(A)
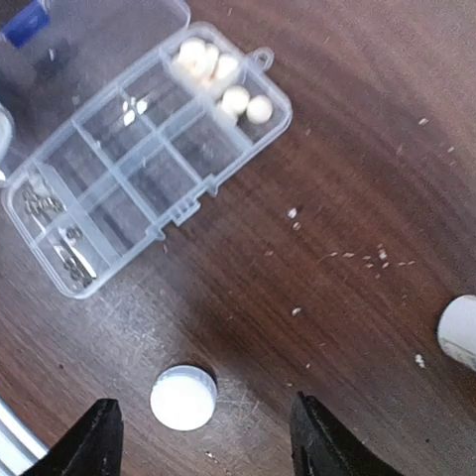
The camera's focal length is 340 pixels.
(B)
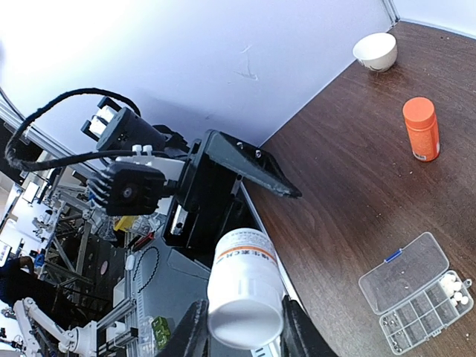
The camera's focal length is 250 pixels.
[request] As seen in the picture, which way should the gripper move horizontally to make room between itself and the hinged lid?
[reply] left
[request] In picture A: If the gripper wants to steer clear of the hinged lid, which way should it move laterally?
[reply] right
